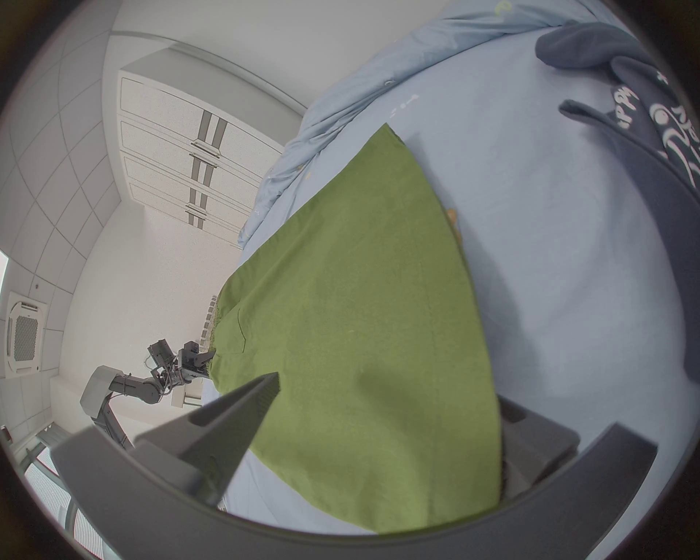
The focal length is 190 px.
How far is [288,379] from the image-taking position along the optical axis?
14.3 centimetres

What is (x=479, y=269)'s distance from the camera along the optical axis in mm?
73

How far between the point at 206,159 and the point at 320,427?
1688mm

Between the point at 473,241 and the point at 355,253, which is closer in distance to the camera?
the point at 473,241

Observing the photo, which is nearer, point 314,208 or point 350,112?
point 314,208

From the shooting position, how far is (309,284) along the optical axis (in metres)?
0.172

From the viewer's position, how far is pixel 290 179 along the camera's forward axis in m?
0.614

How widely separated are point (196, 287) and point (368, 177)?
3.089 m

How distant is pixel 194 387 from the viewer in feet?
6.852

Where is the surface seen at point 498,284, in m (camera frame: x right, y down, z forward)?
(0.061, 0.002, 0.065)

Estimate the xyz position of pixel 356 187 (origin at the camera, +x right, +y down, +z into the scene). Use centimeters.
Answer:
(0.7, -9.0, 17.2)

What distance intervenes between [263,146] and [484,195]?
1.345 m

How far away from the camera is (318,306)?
0.491 feet

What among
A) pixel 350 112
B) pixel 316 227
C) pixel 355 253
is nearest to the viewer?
pixel 355 253

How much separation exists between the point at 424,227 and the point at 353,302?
0.063 metres

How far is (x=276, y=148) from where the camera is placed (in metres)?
0.992

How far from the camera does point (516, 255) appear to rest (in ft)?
0.204

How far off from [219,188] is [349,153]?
5.221 feet

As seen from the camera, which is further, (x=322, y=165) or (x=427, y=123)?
(x=322, y=165)

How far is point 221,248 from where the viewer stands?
2.124 meters

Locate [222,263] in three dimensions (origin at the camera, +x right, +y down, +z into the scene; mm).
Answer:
(-1860, -240, 2460)

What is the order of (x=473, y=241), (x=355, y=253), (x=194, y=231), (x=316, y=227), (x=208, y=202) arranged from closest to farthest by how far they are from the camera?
(x=473, y=241) < (x=355, y=253) < (x=316, y=227) < (x=208, y=202) < (x=194, y=231)

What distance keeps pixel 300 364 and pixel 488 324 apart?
0.428 ft
